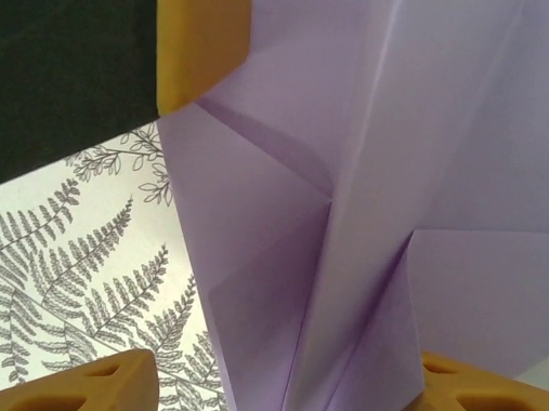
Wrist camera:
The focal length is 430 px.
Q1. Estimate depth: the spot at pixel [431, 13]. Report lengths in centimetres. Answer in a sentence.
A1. The range from the camera to the spot at pixel [431, 13] is 7.9 cm.

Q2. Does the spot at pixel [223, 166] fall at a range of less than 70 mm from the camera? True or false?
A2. False.

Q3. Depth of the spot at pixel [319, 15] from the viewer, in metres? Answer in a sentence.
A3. Looking through the camera, the spot at pixel [319, 15] is about 0.103 m away.

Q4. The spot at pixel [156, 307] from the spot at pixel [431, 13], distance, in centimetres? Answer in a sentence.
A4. The spot at pixel [156, 307] and the spot at pixel [431, 13] sit about 10.9 cm from each other.

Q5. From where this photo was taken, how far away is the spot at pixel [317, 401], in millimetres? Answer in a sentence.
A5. Seen from the camera, the spot at pixel [317, 401] lies at a depth of 110 mm.

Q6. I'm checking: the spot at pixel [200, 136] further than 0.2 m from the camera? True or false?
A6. False.

